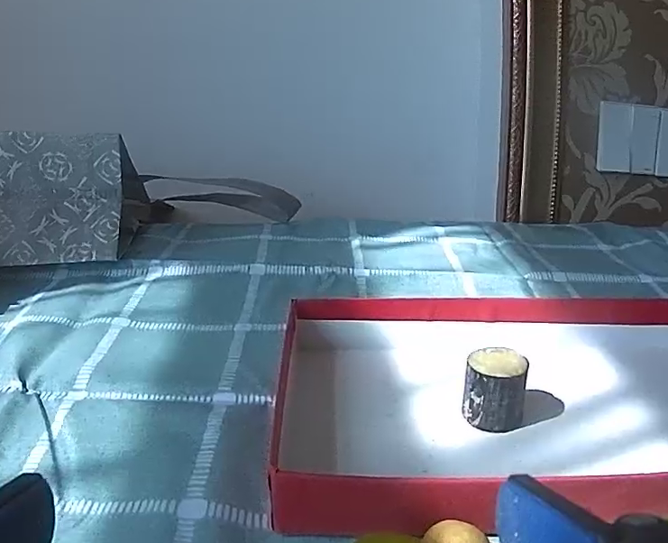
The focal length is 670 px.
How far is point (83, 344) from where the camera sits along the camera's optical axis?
16.94 inches

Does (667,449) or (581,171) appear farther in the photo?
(581,171)

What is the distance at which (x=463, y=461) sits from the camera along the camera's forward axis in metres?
0.316

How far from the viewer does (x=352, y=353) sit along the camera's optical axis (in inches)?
16.51

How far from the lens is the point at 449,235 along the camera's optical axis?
68.6cm

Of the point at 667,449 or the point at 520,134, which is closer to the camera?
the point at 667,449

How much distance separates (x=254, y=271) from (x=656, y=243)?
432 mm

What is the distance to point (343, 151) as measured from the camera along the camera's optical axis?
844mm

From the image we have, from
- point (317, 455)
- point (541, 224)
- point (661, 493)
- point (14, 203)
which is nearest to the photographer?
point (661, 493)

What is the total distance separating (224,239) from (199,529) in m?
0.424

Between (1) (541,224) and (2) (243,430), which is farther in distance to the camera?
(1) (541,224)

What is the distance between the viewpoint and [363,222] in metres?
0.713

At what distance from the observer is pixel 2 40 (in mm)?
790

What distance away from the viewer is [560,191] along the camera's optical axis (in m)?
0.808

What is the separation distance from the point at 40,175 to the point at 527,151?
0.547 meters

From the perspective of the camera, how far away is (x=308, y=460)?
316 millimetres

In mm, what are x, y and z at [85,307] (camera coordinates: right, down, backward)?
(-194, 26, -500)

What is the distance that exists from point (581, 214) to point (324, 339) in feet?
1.711

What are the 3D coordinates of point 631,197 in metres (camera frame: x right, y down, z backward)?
(0.389, -0.101, -0.815)

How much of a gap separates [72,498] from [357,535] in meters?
0.132

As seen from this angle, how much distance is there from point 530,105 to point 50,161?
1.761 ft

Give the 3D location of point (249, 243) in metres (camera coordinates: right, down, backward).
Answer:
(-0.082, -0.027, -0.650)

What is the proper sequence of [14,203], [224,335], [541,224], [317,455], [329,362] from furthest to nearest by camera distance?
[541,224] → [14,203] → [224,335] → [329,362] → [317,455]
